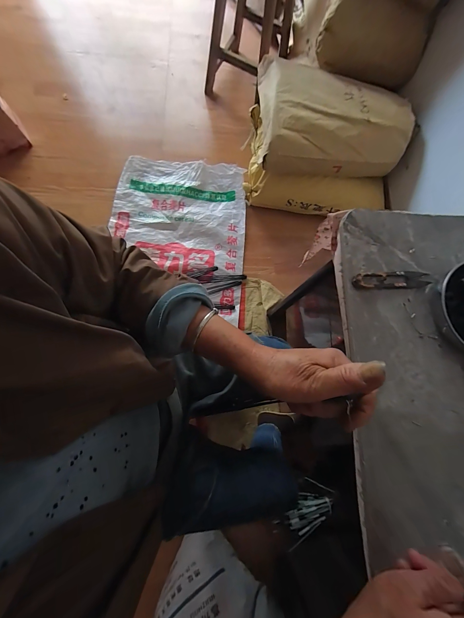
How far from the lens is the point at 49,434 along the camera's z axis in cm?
16.9

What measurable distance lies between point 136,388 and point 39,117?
1814 millimetres

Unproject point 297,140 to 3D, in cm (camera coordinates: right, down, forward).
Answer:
(24.6, -63.5, 94.2)

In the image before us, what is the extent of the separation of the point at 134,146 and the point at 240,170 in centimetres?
59.5

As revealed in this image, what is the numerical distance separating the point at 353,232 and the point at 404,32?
48.28 inches

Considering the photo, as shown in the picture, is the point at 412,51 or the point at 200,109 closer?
the point at 412,51

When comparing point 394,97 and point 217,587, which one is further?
point 394,97

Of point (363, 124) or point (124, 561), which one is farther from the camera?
point (363, 124)

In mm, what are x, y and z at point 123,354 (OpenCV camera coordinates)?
(-93, 39, 214)

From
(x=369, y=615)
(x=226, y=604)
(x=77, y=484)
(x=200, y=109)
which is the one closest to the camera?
(x=77, y=484)

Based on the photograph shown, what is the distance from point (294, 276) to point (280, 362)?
100.8 centimetres

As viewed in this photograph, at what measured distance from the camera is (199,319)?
0.851ft

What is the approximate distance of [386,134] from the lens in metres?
0.98

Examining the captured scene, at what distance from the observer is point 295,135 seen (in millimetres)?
937

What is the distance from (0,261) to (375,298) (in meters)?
0.40

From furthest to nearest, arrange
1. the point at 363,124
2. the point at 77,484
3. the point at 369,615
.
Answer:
the point at 363,124, the point at 369,615, the point at 77,484

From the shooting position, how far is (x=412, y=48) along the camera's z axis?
1025mm

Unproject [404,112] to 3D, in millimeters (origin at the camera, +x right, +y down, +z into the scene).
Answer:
(683, -775, 989)

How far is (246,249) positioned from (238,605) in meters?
1.27

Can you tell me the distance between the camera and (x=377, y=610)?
22.2cm

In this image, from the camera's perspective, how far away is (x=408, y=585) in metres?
0.22

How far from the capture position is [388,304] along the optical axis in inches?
14.16

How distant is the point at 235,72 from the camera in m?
1.41
